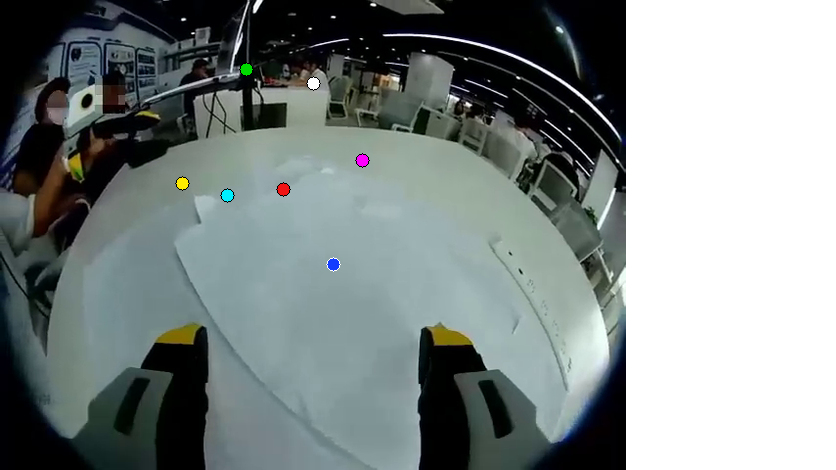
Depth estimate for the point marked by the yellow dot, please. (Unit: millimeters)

Estimated at 247 mm.

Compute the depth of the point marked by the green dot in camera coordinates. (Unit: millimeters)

490 mm, roughly.

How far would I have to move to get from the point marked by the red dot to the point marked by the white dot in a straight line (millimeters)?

Close to 2213 mm.

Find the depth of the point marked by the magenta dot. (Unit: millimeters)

335 mm or so.

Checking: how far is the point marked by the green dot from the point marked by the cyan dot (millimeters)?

I get 589 mm.

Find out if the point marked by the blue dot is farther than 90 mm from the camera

yes

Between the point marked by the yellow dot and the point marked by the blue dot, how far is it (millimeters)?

Around 241 mm.

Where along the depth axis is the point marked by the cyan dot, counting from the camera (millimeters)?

228 mm or so.

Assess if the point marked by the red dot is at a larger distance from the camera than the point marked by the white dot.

no

